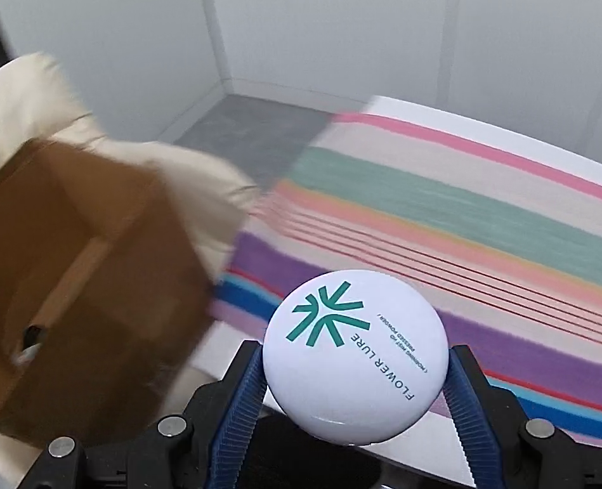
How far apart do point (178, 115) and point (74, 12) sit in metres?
0.619

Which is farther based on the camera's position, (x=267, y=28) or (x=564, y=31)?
(x=267, y=28)

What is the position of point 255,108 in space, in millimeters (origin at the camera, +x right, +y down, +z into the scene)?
(-189, -539, 1493)

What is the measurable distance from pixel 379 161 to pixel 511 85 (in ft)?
2.299

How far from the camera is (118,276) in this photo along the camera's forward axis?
316mm

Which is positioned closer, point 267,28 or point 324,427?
point 324,427

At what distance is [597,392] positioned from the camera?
1.030 ft

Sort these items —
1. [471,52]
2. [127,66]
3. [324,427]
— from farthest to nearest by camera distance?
[127,66]
[471,52]
[324,427]

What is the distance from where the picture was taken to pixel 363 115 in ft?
2.085

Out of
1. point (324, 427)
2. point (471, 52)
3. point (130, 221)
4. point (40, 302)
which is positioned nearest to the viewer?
point (324, 427)

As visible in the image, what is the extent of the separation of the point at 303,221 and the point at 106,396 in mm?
321

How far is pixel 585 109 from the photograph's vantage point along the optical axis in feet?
2.769

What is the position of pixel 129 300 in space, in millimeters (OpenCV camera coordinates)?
(-160, 51, 336)

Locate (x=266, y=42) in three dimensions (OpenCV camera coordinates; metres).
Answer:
(-0.145, -0.734, 1.296)

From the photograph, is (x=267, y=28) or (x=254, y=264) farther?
(x=267, y=28)

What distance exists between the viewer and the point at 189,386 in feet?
1.488

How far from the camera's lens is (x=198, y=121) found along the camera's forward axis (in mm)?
1502

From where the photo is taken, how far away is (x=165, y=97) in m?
1.310

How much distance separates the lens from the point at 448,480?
307mm

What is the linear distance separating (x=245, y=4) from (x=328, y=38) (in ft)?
1.127

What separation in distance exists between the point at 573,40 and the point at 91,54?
135.7 cm

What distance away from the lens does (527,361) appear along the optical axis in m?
0.356

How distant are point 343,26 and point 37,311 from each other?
111.8 cm
